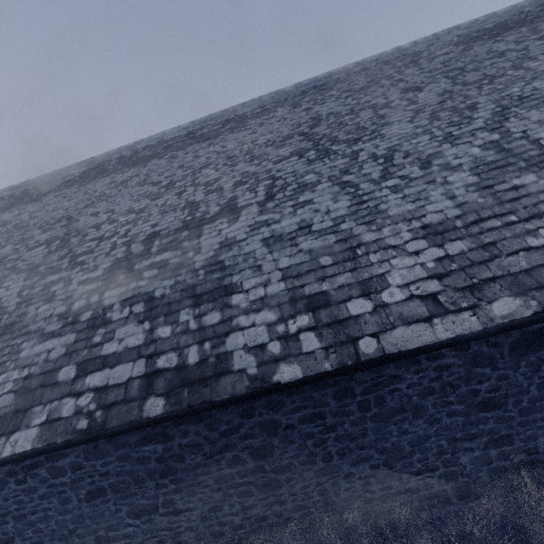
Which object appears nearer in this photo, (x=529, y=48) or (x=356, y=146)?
(x=356, y=146)

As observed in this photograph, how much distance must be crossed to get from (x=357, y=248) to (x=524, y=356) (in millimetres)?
2740

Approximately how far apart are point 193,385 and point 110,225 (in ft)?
17.4

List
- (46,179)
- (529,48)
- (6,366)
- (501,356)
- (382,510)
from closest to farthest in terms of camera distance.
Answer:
(501,356)
(382,510)
(6,366)
(529,48)
(46,179)

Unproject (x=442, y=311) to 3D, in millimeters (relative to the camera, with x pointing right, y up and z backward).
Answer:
(2368, -549, -3779)

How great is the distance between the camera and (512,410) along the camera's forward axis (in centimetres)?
393

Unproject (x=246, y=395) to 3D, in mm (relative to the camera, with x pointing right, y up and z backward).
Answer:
(-362, -1727, -3799)

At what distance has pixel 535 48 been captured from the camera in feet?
22.5

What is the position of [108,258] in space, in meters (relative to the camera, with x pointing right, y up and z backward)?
(-3.80, 0.31, -6.32)

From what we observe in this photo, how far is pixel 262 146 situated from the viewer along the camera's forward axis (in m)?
7.55

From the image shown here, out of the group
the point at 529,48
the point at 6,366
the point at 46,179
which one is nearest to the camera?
the point at 6,366

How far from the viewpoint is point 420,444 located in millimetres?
4074

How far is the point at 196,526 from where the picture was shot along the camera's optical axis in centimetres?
447

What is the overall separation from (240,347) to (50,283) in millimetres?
5216

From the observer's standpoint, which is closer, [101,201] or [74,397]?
[74,397]

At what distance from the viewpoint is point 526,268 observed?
12.6 feet

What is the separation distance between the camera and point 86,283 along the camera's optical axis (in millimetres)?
5992

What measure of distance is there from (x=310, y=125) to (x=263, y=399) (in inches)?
276

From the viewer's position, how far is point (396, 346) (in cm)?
365

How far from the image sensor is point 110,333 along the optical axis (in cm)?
495

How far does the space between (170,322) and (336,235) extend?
334 centimetres

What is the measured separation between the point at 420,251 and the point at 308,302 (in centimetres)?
198

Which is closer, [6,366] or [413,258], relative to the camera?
[413,258]
